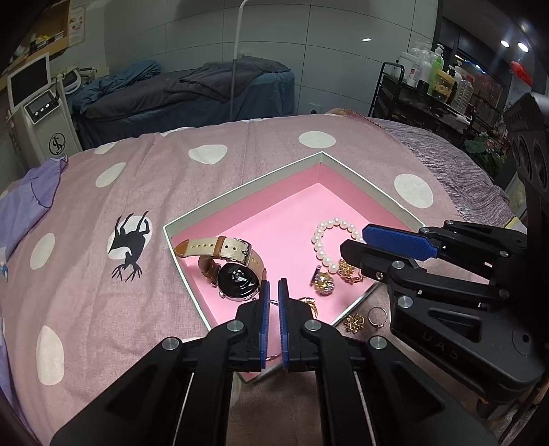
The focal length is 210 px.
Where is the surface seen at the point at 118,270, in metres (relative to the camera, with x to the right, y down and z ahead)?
(-0.170, 0.043, 0.181)

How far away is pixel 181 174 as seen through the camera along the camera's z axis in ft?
0.940

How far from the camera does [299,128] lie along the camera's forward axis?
38.6 centimetres

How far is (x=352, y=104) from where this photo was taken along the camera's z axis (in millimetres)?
1079

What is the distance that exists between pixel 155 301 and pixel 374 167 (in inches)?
13.46

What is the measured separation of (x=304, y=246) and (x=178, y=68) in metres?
1.829

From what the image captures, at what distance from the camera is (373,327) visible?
0.510ft

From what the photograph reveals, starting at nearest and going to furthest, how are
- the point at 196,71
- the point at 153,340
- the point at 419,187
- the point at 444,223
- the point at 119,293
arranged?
the point at 444,223 < the point at 153,340 < the point at 119,293 < the point at 419,187 < the point at 196,71

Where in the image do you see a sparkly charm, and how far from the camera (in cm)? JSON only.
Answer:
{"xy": [324, 283], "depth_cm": 18.4}

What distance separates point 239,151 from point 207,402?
343 mm

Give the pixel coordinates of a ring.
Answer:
(377, 315)

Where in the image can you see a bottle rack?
[435,85]

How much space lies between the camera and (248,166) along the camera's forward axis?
29.9cm

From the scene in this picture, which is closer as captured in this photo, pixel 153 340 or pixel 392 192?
pixel 153 340

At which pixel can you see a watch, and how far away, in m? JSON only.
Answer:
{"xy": [236, 273], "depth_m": 0.185}

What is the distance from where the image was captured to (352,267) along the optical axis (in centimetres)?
18.9

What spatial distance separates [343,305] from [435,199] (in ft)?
0.745

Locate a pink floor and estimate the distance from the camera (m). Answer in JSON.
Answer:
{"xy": [364, 195], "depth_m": 0.216}

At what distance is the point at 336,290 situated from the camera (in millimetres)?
182

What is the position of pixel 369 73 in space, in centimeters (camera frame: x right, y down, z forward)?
(55.4, -92.7, 88.3)

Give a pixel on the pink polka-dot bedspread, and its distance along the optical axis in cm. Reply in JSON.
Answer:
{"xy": [137, 192], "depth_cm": 26.1}

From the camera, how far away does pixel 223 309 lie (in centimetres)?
17.3

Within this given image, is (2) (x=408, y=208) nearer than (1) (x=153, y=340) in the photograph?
No
